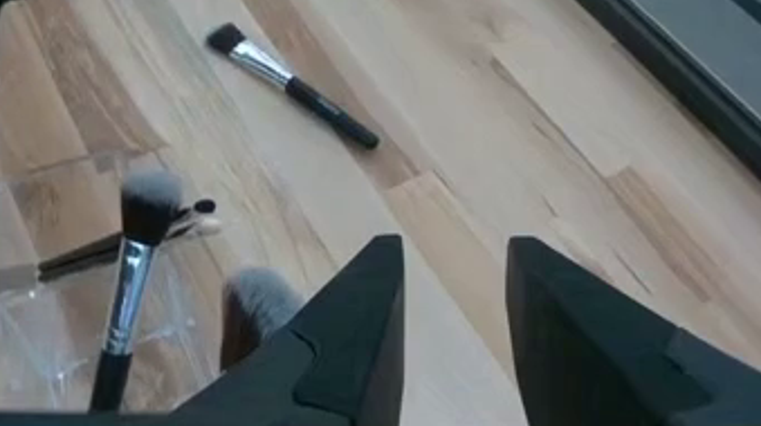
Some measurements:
Rotate the picture 90 degrees clockwise: which edge, bottom or top, is the silver ferrule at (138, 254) now closer to?
top

In the camera image, if the gripper moves a little to the right, is it moving away from or toward the silver ferrule?
away from

